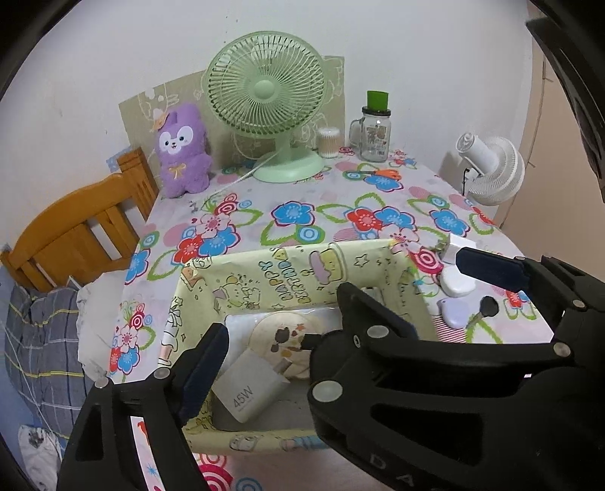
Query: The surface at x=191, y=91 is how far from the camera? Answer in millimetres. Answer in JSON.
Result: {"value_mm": 397}
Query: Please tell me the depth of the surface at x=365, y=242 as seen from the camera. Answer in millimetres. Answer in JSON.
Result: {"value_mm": 197}
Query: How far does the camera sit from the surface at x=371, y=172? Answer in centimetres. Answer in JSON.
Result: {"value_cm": 49.6}
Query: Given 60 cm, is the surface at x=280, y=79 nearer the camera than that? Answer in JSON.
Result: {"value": true}
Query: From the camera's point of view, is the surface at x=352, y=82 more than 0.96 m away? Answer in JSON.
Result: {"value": false}
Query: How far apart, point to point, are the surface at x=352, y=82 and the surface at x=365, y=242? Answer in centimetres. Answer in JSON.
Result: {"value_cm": 56.5}
